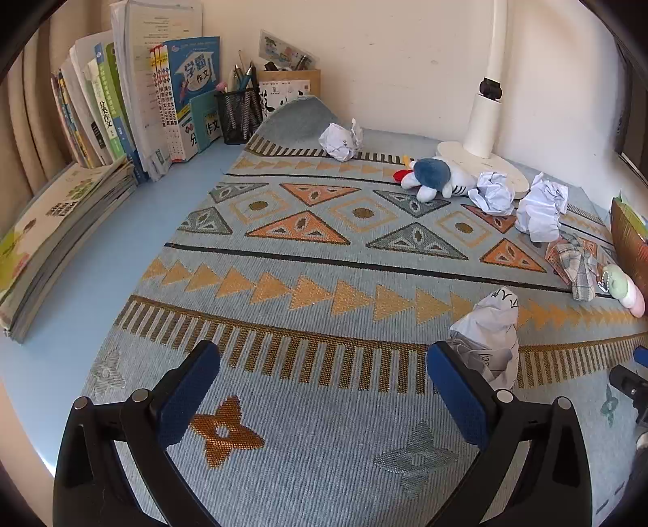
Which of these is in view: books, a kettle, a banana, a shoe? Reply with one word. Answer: Books
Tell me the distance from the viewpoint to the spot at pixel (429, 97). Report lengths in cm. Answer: About 31.7 cm.
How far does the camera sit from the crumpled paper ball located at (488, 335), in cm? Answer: The camera is 9.8 cm from the crumpled paper ball located at (488, 335).
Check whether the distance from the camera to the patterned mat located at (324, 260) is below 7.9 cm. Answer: No.
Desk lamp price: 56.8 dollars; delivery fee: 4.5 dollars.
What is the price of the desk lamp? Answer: 56.8 dollars
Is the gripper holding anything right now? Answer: No, the gripper's jaws are open and empty.
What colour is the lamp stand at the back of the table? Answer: The lamp stand is white.
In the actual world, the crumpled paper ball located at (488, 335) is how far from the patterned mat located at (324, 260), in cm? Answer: I get 12.1 cm.
